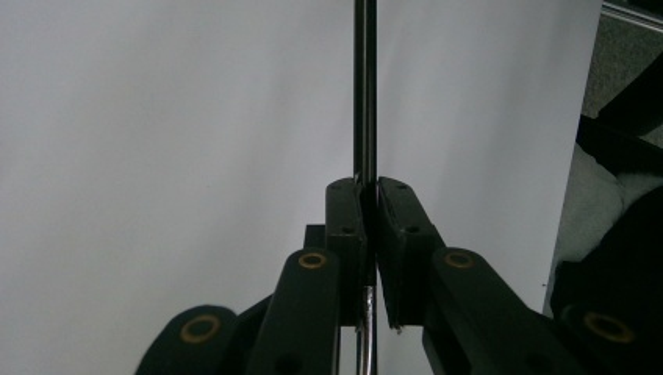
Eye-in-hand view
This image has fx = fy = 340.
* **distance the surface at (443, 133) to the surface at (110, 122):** 6.9 in
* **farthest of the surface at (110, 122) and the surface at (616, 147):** The surface at (616, 147)
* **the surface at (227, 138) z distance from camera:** 7.0 in
